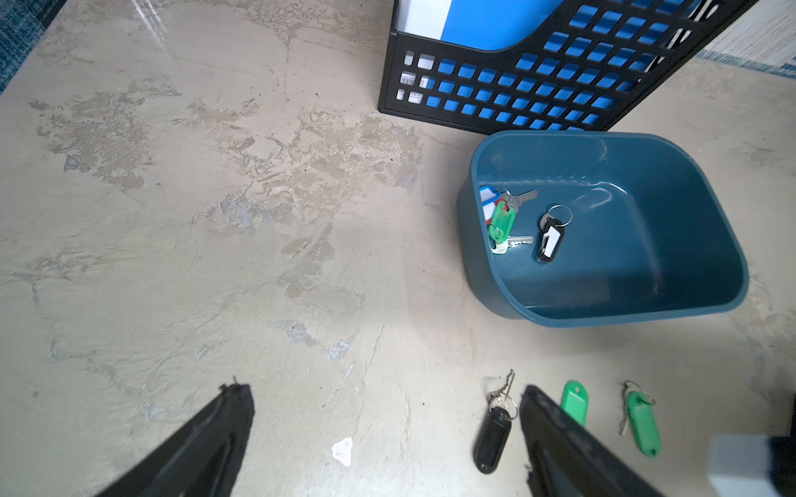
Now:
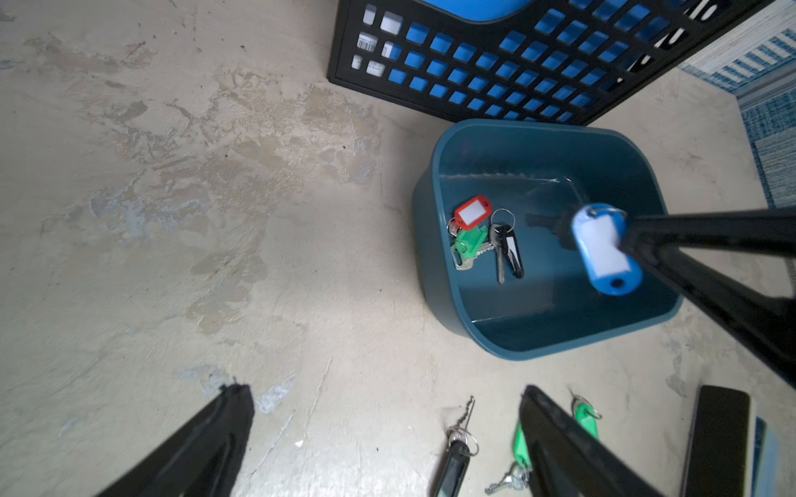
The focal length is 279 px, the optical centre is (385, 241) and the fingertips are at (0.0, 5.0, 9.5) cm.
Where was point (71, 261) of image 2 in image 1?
[208, 242]
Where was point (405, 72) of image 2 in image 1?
[439, 97]
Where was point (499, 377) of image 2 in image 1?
[538, 355]
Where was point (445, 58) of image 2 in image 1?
[471, 82]
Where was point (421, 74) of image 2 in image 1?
[453, 97]
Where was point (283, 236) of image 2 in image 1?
[345, 227]
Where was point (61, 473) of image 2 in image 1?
[198, 384]
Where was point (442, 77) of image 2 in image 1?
[471, 98]
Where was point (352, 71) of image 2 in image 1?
[397, 102]
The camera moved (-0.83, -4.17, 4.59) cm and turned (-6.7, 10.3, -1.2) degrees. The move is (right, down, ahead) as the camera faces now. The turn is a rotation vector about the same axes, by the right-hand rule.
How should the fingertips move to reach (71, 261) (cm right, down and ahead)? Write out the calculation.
Same point in image 1: (208, 242)
Lens distortion: small
With the camera's turn undone = (208, 242) rotated by (6.7, -10.3, 1.2) degrees = (126, 202)
Disparity in y = 202 − 261 = -59 px
Pixels from centre = 202 − 241 = -39 px
Depth = (focal length × move down − pixels from centre × move ahead) / disparity = (279 × (-4.17) − (-39) × 4.59) / (-59) = (-1163.43 − (-179.01)) / (-59) = -984.42 / (-59) = 16.7 cm
Right of the camera = (x − centre x) × depth / focal length = (71 − 385) × 16.7 / 279 = -18.8 cm
Down from the camera = (y − centre y) × depth / focal length = (261 − 241) × 16.7 / 279 = 1.2 cm
Offset = (right, down, depth) − fingertips = (-18.8, 1.2, 16.7) − (0.0, 5.0, 9.5) = (-18.8, -3.8, 7.2) cm
Between the fingers? no
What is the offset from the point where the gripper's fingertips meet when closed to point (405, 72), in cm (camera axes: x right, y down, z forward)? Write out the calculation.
Same point in image 1: (439, 97)
Lens distortion: small, but non-square pixels can throw off triangulation
Estimated depth ≈ 23.9 cm
Right of the camera ≈ 1.7 cm
Down from the camera ≈ -13.6 cm
Offset = (right, down, depth) − fingertips = (1.7, -13.6, 23.9) − (0.0, 5.0, 9.5) = (1.7, -18.6, 14.4) cm
Between the fingers? no
